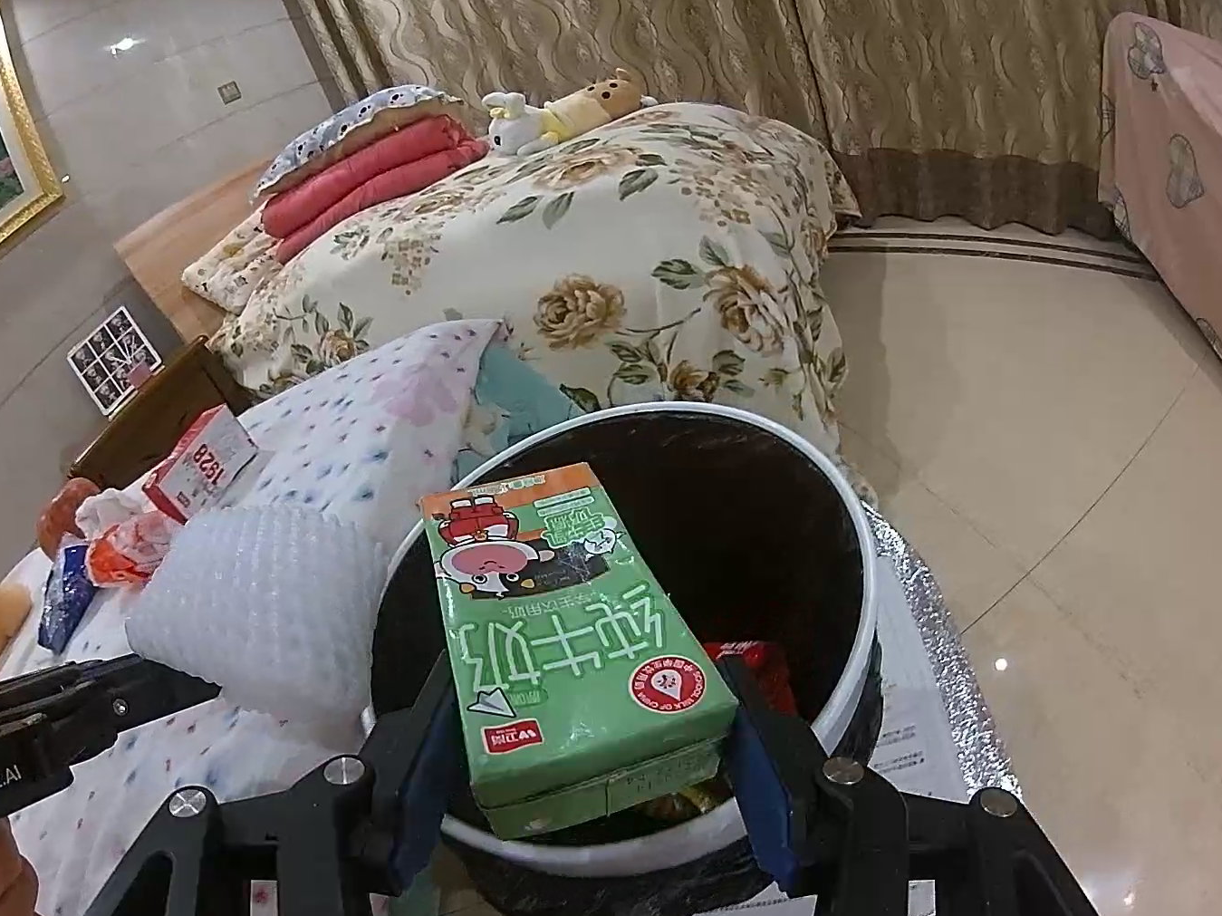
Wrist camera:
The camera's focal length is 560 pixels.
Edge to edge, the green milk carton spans 45 millimetres.
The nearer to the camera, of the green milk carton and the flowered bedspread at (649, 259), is the green milk carton.
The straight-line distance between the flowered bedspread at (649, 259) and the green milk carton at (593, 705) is 733 millimetres.
